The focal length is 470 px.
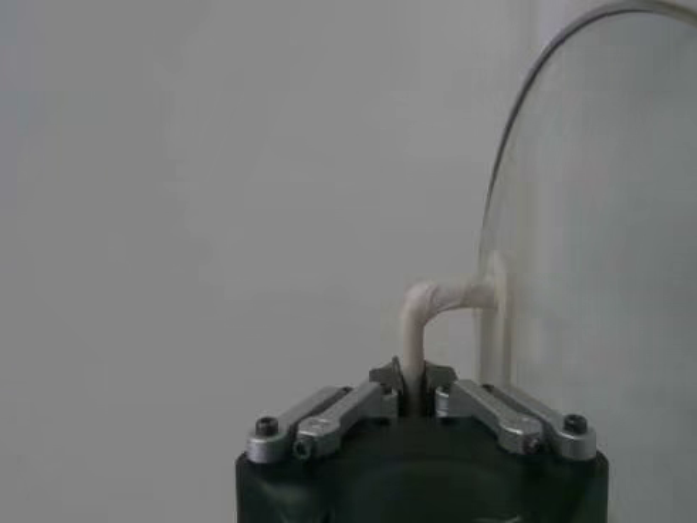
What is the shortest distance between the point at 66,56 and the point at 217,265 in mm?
254

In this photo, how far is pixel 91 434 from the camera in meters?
0.53

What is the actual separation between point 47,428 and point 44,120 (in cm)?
32.5

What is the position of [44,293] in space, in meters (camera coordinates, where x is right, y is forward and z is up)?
(-0.316, 0.508, -0.033)

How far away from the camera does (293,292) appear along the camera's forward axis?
525 millimetres

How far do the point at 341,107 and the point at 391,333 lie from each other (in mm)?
254

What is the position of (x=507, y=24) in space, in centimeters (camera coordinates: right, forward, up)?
(16.8, 48.0, 24.9)

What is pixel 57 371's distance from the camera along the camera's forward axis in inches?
20.42

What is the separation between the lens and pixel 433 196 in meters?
0.51

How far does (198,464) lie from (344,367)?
0.658ft

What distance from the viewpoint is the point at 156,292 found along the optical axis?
1.695 feet

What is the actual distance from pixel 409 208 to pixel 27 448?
0.49m

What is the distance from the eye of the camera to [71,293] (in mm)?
510

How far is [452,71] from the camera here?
49.0 centimetres

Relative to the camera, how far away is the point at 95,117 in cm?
49.2

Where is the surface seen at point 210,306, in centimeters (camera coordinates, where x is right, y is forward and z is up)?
(-14.9, 52.2, -4.9)

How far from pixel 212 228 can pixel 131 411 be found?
0.731ft

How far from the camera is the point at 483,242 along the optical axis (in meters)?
0.51
